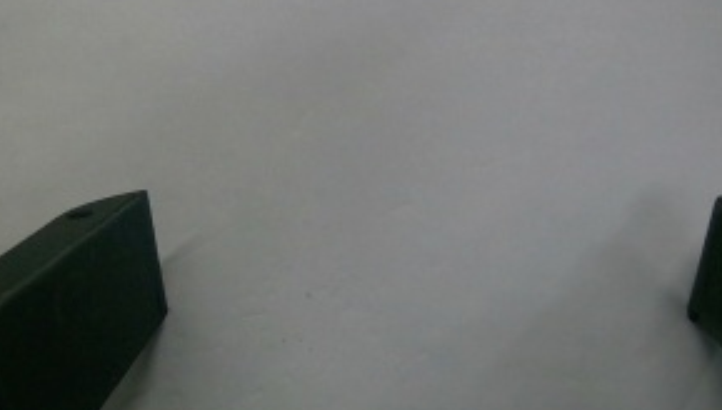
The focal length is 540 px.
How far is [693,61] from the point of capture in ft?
0.39

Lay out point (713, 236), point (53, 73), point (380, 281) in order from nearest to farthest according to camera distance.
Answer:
point (713, 236) < point (380, 281) < point (53, 73)

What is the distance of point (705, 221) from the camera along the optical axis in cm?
10.2

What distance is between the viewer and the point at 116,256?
7.6 centimetres

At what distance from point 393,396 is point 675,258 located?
0.194ft

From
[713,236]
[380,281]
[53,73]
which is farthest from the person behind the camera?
[53,73]

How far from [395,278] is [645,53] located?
0.259 feet

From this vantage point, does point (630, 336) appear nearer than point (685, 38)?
Yes

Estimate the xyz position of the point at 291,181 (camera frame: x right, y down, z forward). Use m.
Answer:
(-0.014, -0.005, 0.108)

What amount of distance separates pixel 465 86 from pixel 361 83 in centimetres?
2.3

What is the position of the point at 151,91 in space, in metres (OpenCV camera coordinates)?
(-0.044, -0.024, 0.119)

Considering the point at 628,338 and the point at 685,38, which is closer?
the point at 628,338

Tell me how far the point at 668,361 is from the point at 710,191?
0.04 metres

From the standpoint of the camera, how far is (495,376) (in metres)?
0.09

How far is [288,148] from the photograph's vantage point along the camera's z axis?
0.11 metres

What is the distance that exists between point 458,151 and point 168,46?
0.07 metres

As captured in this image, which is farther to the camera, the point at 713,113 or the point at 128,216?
the point at 713,113

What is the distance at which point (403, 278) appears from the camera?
0.324ft

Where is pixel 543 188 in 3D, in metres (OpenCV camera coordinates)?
(0.036, -0.003, 0.106)

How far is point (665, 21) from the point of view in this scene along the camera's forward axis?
0.411 ft

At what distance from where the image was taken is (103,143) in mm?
113

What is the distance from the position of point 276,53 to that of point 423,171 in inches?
1.70

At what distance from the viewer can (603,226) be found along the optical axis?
10.2cm
